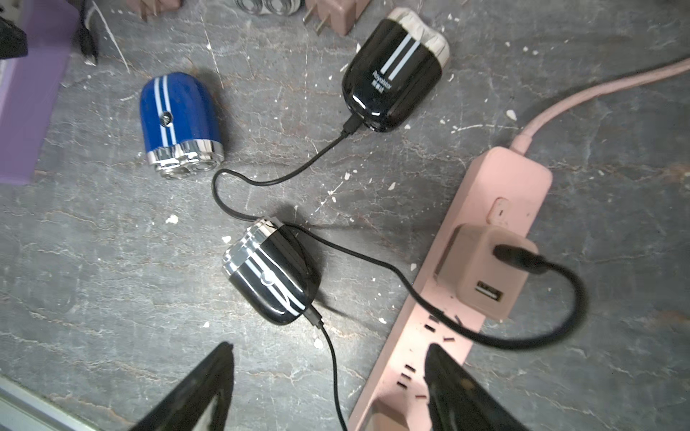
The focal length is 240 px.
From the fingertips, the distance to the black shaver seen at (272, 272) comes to 87mm.
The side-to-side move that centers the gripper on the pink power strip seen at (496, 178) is 109mm to the right.
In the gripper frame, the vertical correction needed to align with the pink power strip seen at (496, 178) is 36mm up.
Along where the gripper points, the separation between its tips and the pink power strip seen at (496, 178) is 94mm.
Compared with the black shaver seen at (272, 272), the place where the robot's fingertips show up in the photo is lower.
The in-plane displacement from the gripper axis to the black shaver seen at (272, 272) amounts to 43mm to the left and 21mm down.
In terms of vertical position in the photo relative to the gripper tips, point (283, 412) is further down.
